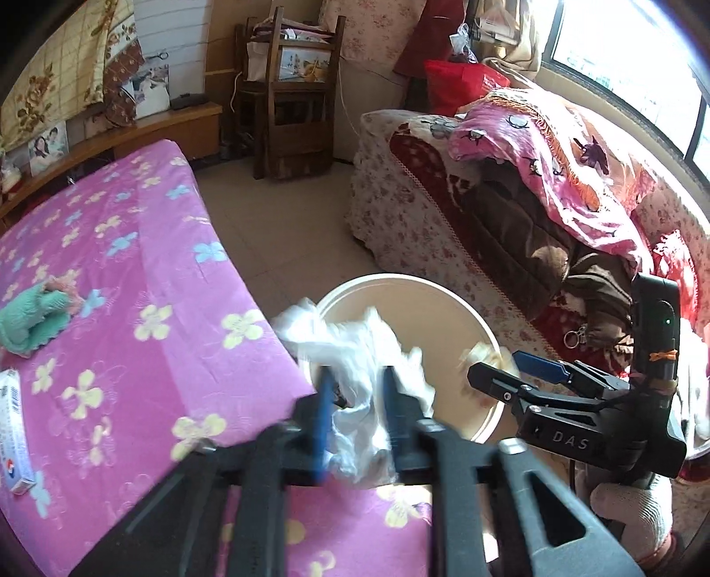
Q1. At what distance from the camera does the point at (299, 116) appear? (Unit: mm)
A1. Depth: 1166 mm.

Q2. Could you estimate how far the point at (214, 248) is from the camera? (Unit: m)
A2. Depth: 0.249 m.

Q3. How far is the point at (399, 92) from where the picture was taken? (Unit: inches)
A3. Maybe 44.4 in.

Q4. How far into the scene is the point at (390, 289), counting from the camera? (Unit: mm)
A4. Estimated at 392 mm.

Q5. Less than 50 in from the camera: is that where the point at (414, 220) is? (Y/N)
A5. Y.

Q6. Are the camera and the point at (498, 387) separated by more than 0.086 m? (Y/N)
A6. Y.

